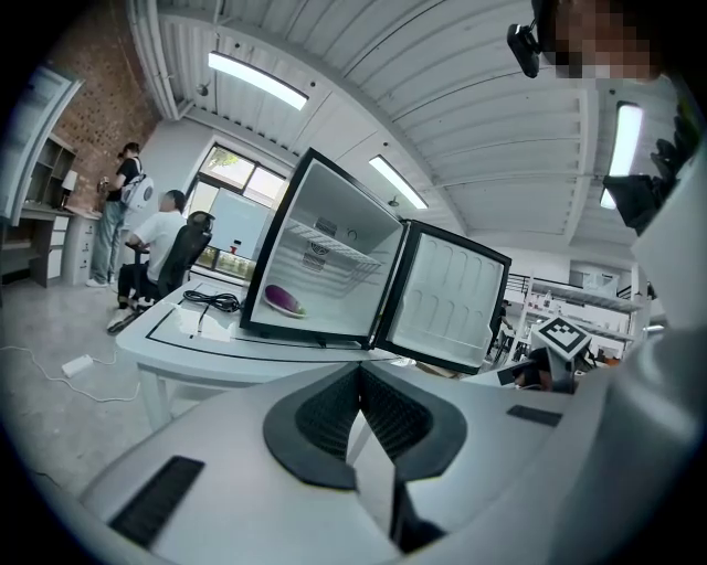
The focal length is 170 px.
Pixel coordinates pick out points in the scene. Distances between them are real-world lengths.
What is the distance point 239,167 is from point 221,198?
1.018m

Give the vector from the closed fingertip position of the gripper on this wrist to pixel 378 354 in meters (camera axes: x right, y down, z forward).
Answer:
(0.075, 0.212, 0.455)

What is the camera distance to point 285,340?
1.397 feet

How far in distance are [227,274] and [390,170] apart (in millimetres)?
3142

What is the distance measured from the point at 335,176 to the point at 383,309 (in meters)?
0.434

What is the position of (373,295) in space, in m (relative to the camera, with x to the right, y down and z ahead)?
(0.068, 0.052, 0.600)

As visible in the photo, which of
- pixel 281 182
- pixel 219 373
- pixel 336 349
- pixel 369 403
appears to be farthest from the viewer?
pixel 281 182

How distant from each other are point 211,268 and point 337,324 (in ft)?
10.250

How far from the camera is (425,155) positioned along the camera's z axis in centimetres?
183.4

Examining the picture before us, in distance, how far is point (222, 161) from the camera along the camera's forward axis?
226.2 centimetres

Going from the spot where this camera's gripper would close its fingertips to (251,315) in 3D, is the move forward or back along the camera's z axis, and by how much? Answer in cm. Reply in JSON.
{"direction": "forward", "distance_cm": 23.3}

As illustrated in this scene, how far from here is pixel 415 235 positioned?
1.797 feet

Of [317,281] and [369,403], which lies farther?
[317,281]

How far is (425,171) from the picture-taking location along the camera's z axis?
1.966 m

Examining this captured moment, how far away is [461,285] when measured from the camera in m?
0.528

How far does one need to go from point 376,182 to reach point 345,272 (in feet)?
9.230

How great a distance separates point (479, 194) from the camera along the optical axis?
6.850 feet

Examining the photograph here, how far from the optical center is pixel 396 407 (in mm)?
72

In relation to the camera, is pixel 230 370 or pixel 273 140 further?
pixel 273 140

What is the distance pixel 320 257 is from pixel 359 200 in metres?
0.266

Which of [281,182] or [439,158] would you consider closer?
[439,158]

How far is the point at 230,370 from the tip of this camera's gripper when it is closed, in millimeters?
284

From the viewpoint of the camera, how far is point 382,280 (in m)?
0.587

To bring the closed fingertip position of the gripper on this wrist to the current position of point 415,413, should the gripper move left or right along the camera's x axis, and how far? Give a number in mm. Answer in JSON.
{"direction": "right", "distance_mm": 19}

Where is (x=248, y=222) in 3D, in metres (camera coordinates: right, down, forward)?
(-1.744, -0.958, 2.363)

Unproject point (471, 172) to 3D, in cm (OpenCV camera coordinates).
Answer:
(158.3, -148.6, 177.1)

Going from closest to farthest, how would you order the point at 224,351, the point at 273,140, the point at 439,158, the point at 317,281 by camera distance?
the point at 224,351
the point at 317,281
the point at 439,158
the point at 273,140
